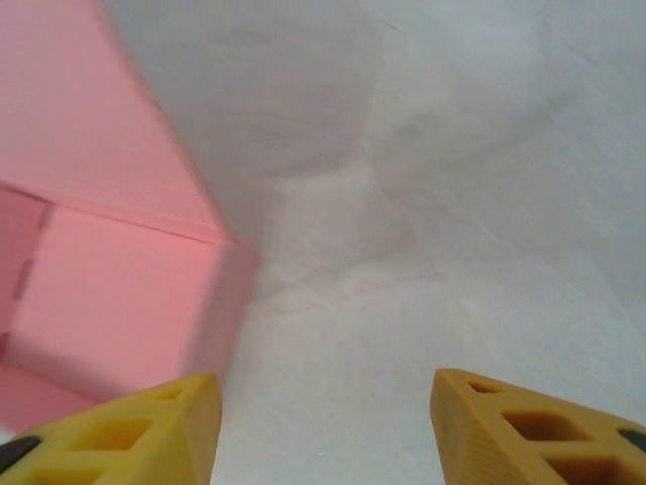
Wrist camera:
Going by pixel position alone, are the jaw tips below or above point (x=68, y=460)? Above
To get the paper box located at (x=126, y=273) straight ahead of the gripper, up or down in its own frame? down
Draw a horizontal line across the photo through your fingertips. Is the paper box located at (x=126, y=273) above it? Yes
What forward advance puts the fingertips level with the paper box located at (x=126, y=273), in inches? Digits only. 5.0
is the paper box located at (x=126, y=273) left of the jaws Yes
